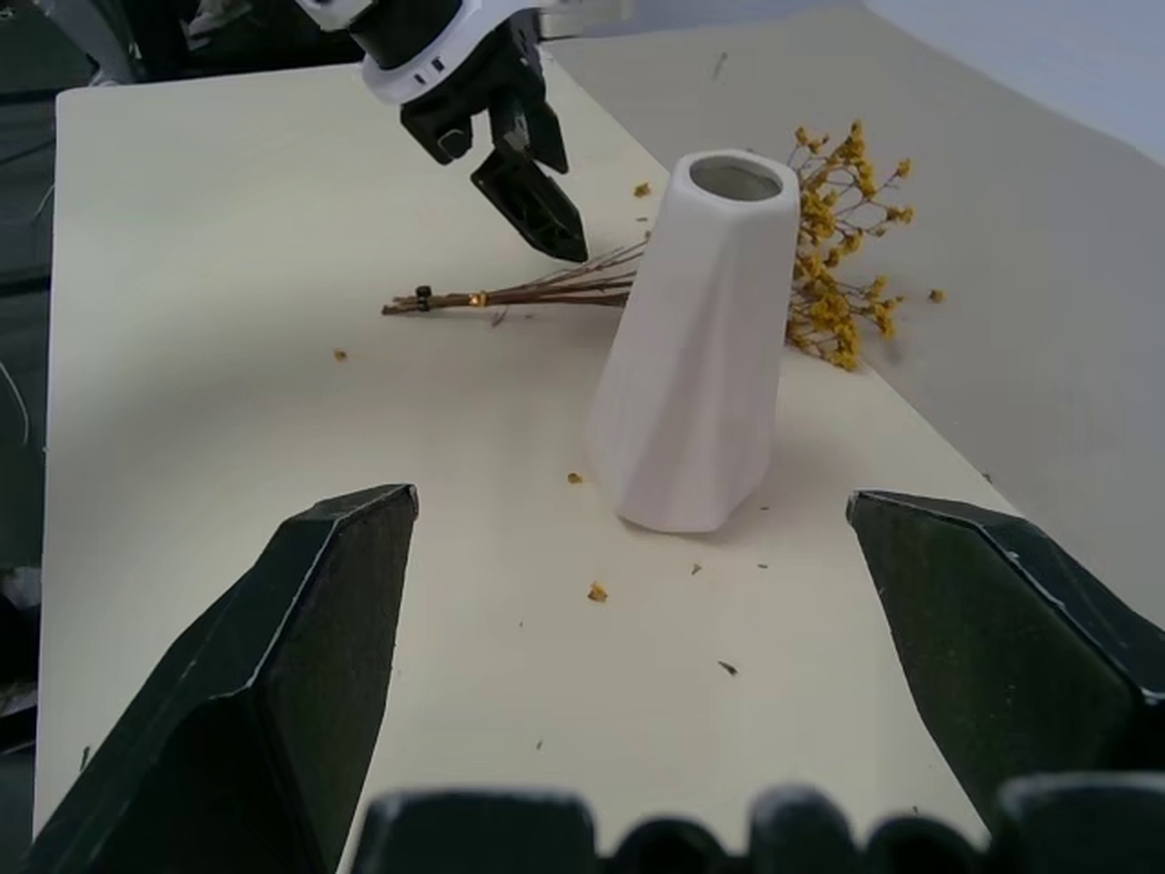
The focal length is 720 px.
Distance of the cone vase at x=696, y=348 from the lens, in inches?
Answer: 9.7 in
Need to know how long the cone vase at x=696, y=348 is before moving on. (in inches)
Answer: 5.9 in
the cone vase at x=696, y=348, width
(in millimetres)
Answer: 60 mm
